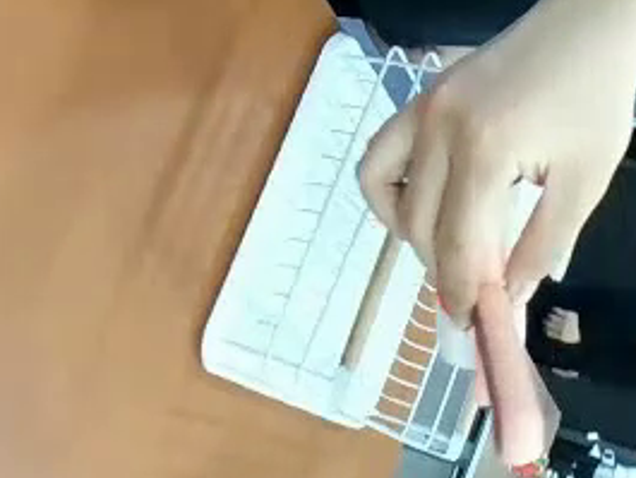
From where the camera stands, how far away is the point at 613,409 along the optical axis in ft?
15.496

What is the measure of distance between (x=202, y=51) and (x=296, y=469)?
493mm

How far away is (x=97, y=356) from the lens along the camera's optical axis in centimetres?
57.7

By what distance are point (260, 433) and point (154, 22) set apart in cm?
42.6

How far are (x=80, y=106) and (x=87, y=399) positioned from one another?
202 mm

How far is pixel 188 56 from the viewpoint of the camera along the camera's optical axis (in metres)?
0.582

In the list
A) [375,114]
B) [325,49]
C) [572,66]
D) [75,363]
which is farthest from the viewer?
[375,114]

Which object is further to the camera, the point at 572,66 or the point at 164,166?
the point at 164,166

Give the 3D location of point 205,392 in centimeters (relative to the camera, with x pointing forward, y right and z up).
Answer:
(71.5, -9.5, -12.6)

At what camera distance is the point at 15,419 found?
518mm

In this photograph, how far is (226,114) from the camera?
0.641m

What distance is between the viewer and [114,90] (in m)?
0.528

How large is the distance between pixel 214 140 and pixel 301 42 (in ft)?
0.415

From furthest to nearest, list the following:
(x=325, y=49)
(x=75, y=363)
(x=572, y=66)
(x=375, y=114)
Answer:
1. (x=375, y=114)
2. (x=325, y=49)
3. (x=75, y=363)
4. (x=572, y=66)

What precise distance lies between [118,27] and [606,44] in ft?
0.948

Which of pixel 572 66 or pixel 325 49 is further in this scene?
pixel 325 49

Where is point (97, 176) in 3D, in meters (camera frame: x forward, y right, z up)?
(0.535, -0.139, 0.040)

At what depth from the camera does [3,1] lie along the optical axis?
0.430 metres

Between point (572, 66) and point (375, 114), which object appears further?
point (375, 114)

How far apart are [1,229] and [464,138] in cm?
26.5

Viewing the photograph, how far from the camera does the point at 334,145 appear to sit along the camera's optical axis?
0.786 m

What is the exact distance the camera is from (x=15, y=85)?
45.5 cm

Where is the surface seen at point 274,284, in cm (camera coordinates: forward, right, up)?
(75.0, -3.8, -3.9)
